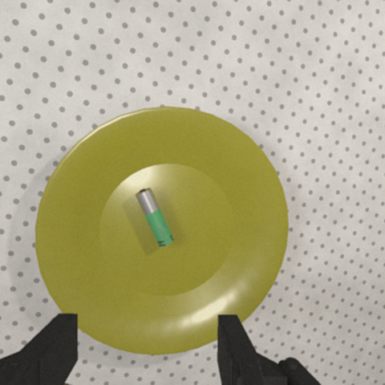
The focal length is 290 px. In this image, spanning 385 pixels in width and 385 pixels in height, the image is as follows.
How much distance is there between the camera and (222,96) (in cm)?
25.8

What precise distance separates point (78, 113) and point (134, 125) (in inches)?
1.93

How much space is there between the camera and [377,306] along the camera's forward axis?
32.9 cm

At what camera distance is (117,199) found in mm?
245

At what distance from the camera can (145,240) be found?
255 mm

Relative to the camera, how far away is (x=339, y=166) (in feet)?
0.964

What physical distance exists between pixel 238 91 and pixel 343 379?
33.6cm

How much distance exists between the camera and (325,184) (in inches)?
11.54

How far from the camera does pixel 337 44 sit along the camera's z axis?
0.276 meters

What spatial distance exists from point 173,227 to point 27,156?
13.4 cm

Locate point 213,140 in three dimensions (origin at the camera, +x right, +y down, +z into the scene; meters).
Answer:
(0.017, -0.044, 0.245)

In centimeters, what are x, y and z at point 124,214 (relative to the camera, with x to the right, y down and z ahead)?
(-5.8, 1.9, 24.8)

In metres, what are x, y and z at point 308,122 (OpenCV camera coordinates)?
(0.110, -0.067, 0.280)

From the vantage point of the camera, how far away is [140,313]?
25.7 centimetres

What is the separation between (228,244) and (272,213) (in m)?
0.050

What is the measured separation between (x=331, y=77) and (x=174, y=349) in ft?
0.951

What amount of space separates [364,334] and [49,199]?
0.357 meters

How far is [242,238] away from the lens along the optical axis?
10.75 inches
